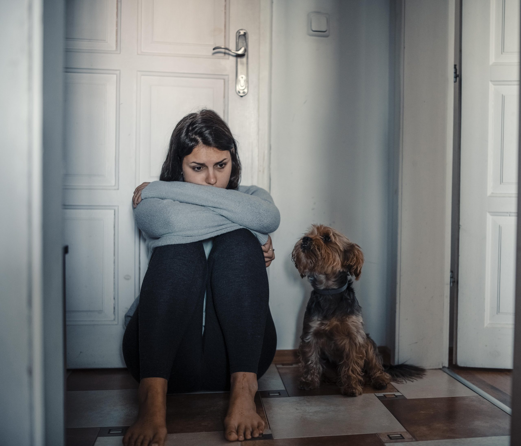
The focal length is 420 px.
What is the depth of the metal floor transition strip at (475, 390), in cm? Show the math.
Edges: (442, 367), (511, 412)
Actual size ≈ 28.9 cm
Size in the image = √((511 - 442)² + (412 - 367)²) = 82 px
Depth = focal length × actual size / size in the image = 420 × 28.9 / 82 = 148.0 cm
